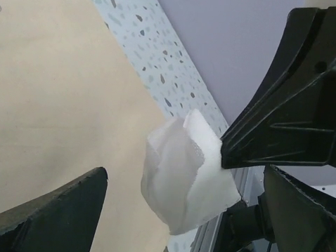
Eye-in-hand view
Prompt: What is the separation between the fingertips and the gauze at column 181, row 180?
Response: 1.4 cm.

